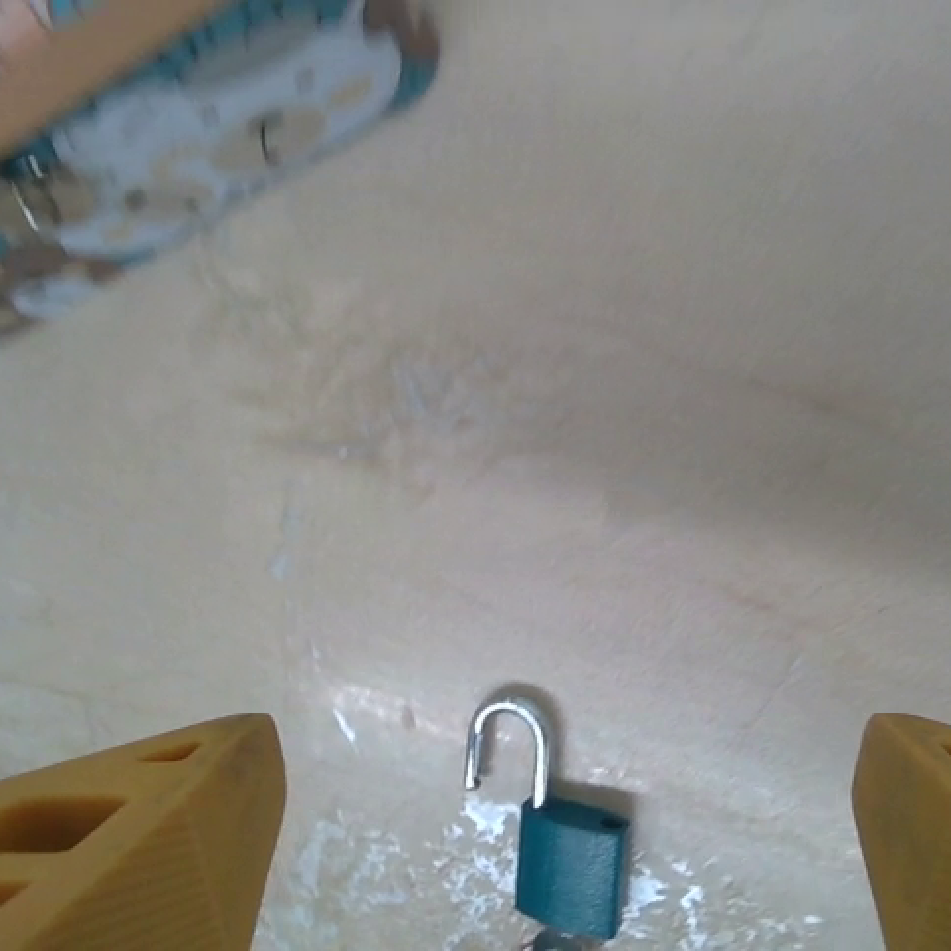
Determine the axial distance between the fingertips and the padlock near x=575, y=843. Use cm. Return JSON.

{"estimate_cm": 4.6}

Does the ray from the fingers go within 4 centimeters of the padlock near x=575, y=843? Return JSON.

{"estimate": false}

